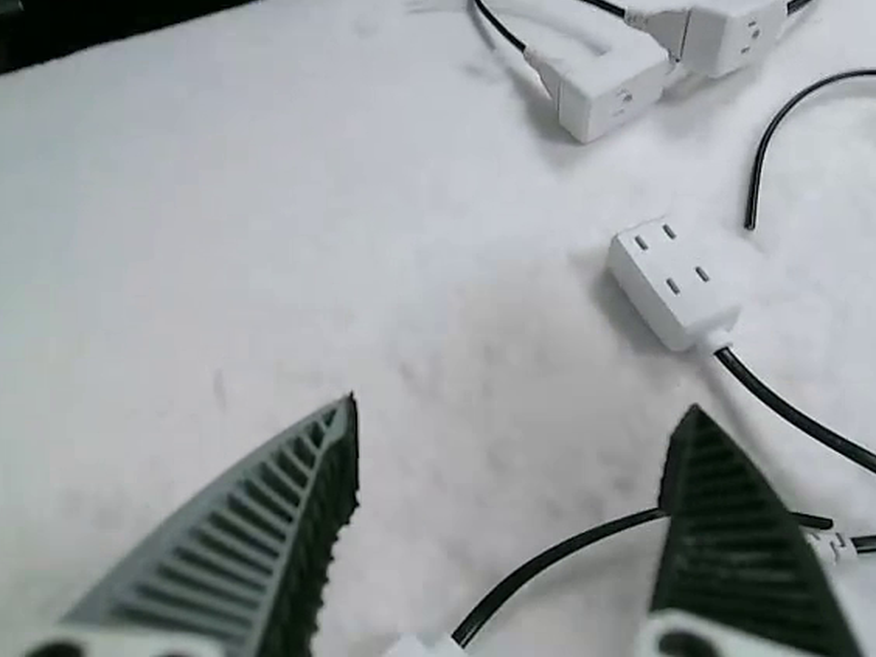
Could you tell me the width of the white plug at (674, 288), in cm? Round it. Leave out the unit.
3
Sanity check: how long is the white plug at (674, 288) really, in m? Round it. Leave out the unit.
0.05
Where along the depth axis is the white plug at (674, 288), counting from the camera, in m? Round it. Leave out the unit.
0.24
